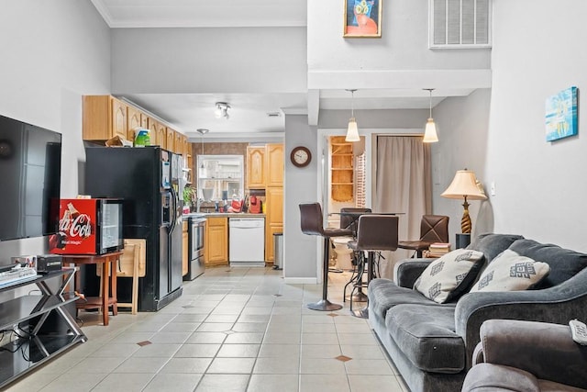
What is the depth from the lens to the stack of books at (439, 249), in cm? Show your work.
Edges: (425, 251), (449, 251)
Actual size parallel to the image plane ≈ 23.9 cm
Size in pixels = 449 - 425 = 24 px
Focal length ≈ 460 px
Distance from the camera = focal length × actual size / size in pixels = 460 × 23.9 / 24 = 458.1 cm
